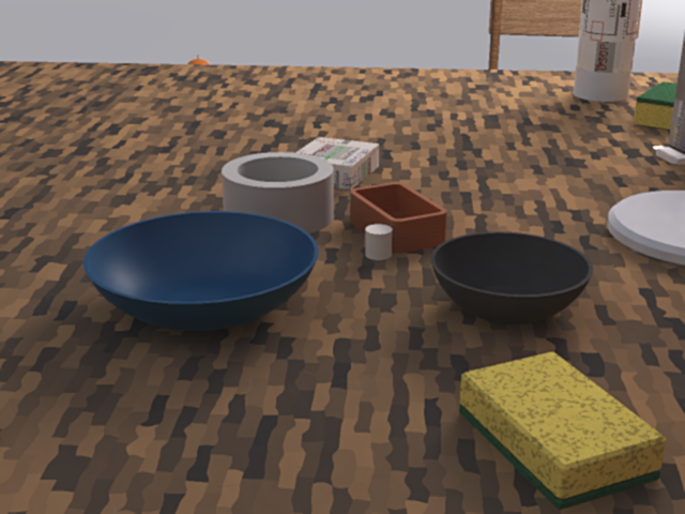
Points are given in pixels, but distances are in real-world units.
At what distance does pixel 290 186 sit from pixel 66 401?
0.310 meters

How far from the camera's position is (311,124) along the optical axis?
1210 mm

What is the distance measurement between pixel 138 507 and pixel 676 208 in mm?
588

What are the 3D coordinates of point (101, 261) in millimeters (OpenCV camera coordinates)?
(-184, 4, 733)

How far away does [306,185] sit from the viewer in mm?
856

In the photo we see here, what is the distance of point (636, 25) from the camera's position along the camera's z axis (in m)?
1.296

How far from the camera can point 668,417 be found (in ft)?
1.966

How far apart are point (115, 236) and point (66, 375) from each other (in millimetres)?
148

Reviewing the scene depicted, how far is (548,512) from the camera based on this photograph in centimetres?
51.4

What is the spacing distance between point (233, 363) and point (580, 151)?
0.602m

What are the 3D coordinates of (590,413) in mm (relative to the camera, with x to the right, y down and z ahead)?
(142, 90, 550)

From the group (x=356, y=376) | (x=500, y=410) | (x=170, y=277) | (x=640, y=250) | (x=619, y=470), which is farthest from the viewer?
(x=640, y=250)

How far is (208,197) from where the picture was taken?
96.3cm

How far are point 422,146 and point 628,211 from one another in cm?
31.2

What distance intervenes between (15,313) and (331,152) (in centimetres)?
40.1

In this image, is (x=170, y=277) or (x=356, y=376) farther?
(x=170, y=277)

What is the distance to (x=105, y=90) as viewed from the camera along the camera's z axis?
1371mm

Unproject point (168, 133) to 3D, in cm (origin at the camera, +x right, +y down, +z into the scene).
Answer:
(-21.3, -15.1, 117.3)

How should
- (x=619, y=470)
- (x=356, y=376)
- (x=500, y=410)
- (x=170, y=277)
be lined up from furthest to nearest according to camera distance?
(x=170, y=277) → (x=356, y=376) → (x=500, y=410) → (x=619, y=470)

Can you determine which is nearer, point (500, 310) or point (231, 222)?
point (500, 310)

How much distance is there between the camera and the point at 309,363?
0.659 m

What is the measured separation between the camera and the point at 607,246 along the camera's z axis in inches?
33.44

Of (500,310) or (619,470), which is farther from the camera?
(500,310)
